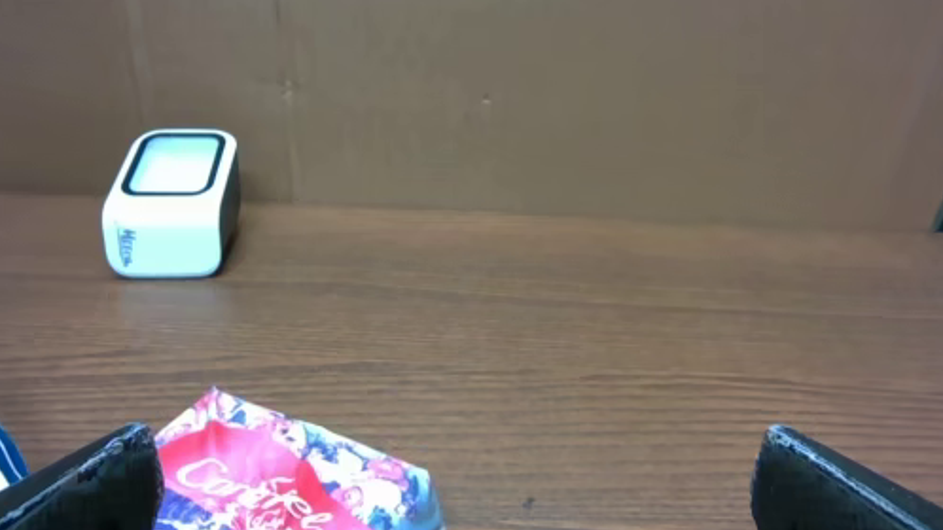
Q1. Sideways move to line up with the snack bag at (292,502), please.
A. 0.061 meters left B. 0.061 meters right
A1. A

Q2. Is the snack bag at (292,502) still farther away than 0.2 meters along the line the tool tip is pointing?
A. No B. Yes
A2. A

